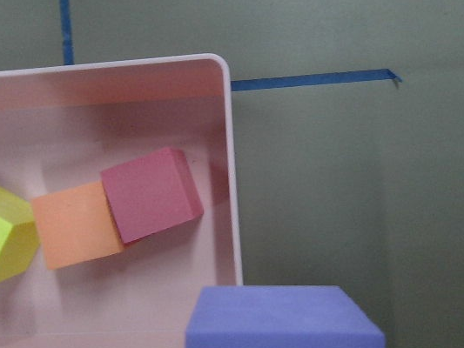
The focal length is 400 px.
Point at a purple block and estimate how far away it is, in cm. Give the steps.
Position in the image: (283, 330)
Edges: (188, 326), (377, 326)
Size in the image = 377 - 188 = 189 px
Physical size ≈ 6.0 cm
Depth = focal length * physical size / size in the image = 400 * 6.0 / 189 = 12.7 cm
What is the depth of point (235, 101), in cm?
38.4
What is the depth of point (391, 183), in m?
0.373
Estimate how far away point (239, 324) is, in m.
0.128
